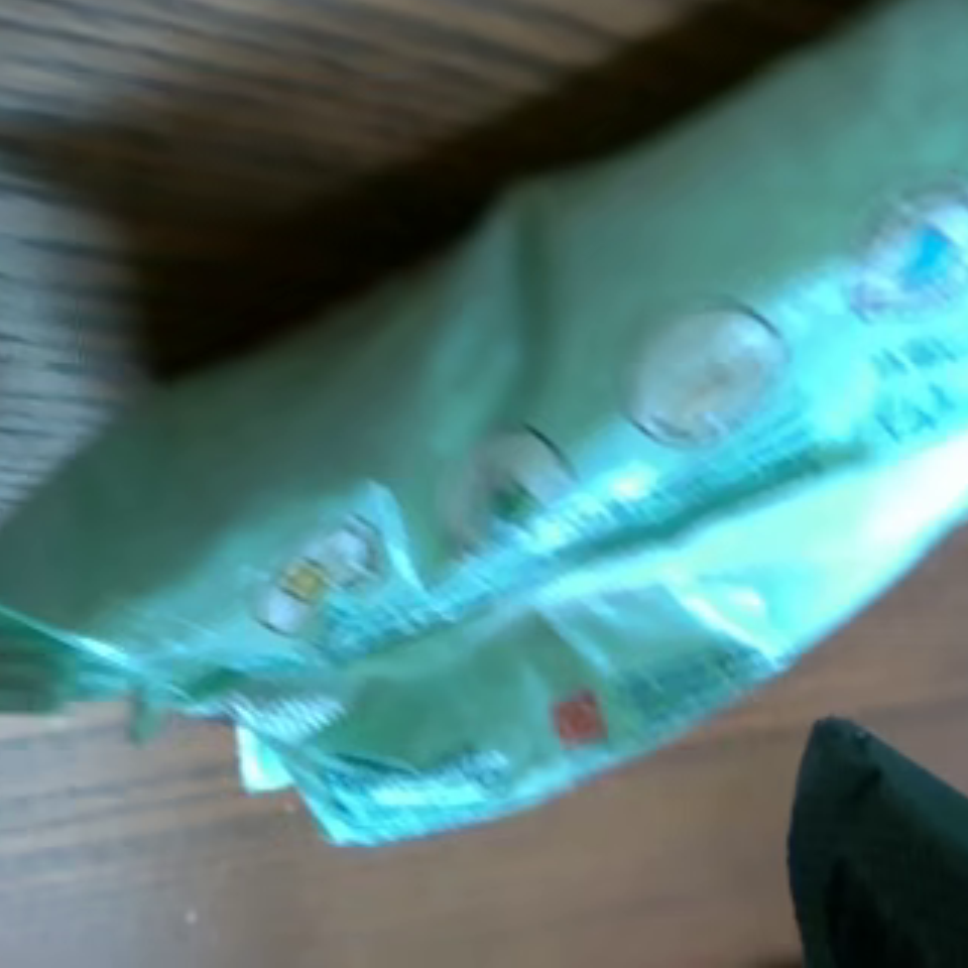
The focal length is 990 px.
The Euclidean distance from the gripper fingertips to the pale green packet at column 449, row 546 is 28mm.
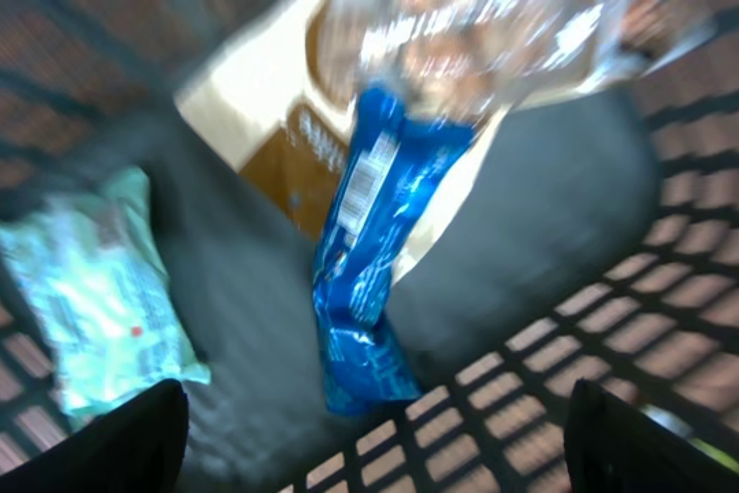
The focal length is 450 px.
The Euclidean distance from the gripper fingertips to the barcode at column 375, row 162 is 138mm.
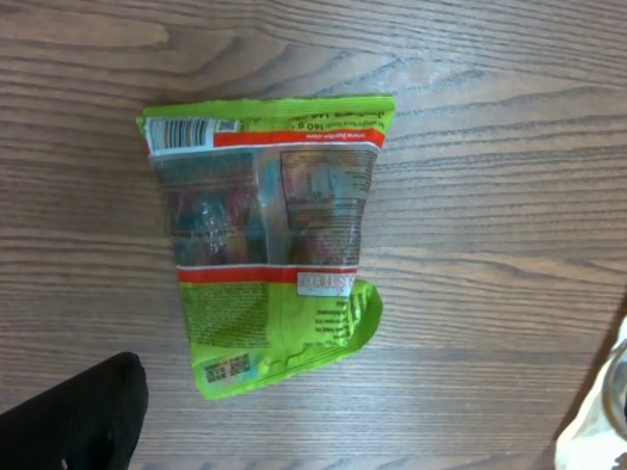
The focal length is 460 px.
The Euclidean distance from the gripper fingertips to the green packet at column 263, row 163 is 174mm.
